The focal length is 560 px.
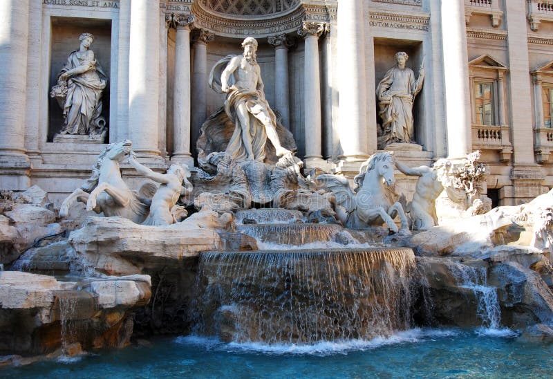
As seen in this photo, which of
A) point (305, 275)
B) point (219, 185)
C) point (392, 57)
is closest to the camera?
point (305, 275)

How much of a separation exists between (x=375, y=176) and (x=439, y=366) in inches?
215

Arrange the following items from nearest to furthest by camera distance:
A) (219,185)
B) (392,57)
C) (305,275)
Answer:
(305,275) → (219,185) → (392,57)

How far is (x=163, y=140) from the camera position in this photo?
13.8 m

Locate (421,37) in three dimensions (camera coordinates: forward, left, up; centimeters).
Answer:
(1580, -408, 430)

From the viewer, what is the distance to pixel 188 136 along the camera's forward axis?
1402 cm

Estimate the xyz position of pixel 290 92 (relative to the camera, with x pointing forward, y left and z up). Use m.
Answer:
(16.27, -0.41, 2.82)

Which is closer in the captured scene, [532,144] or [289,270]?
[289,270]

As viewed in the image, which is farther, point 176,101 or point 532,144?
point 532,144

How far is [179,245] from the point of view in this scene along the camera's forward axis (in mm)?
8367

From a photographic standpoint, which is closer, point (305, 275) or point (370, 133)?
point (305, 275)

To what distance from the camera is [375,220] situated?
37.0 feet

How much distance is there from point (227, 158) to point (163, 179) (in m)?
3.22

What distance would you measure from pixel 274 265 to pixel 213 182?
17.3 ft

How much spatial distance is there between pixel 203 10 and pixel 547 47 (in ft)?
35.1

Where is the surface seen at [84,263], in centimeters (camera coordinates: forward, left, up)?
(832, 285, -110)

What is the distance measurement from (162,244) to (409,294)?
387 centimetres

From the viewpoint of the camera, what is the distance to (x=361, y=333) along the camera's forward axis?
7.95 meters

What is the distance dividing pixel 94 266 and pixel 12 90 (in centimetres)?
654

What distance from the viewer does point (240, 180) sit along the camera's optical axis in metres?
12.8

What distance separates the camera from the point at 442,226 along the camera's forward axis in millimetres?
10633

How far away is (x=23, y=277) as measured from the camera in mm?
6910

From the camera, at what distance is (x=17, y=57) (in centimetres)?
1288
